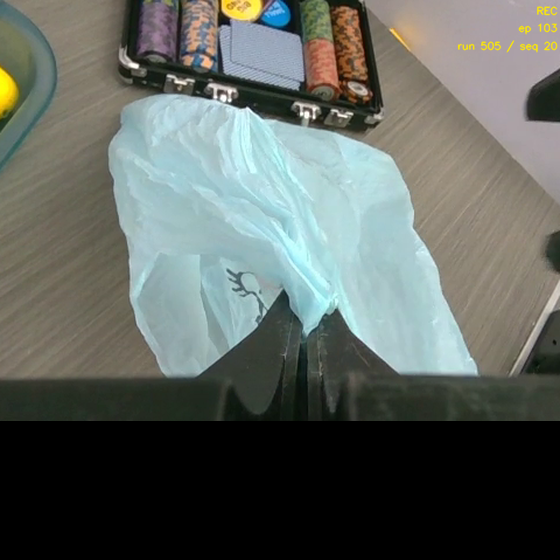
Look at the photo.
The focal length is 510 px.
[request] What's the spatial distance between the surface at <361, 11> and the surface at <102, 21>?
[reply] ~32.9 cm
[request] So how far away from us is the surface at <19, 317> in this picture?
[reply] Estimated at 40.2 cm.
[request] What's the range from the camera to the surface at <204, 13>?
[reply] The depth is 56.0 cm.
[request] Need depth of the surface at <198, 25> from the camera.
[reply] The camera is 54.9 cm from the surface at <198, 25>.
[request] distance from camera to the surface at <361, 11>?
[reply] About 68.3 cm.
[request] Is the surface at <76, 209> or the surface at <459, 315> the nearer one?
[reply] That's the surface at <76, 209>.
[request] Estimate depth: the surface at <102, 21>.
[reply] 56.5 cm from the camera.
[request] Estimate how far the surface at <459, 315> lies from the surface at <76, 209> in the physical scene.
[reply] Somewhere around 41.2 cm.
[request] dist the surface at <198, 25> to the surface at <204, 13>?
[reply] My estimate is 2.1 cm.
